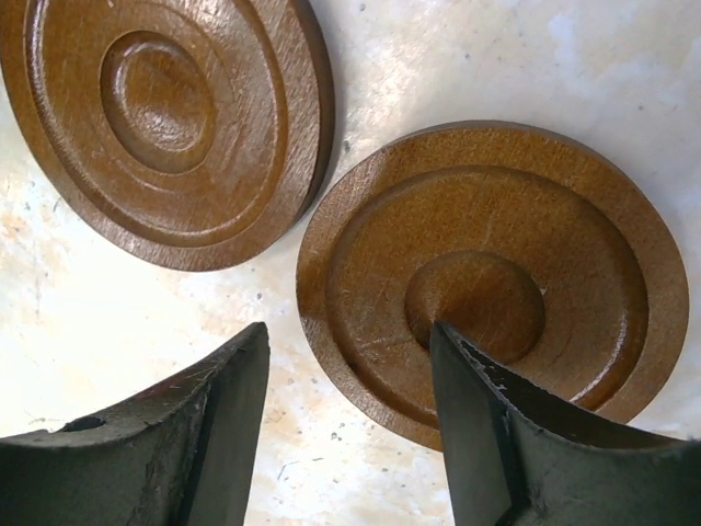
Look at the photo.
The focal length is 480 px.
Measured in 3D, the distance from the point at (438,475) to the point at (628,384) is 8.3 centimeters.
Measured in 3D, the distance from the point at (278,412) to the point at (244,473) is 8.3 centimeters.
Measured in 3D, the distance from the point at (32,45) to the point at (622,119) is 16.9 centimeters.
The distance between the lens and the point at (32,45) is 14.5 centimeters.
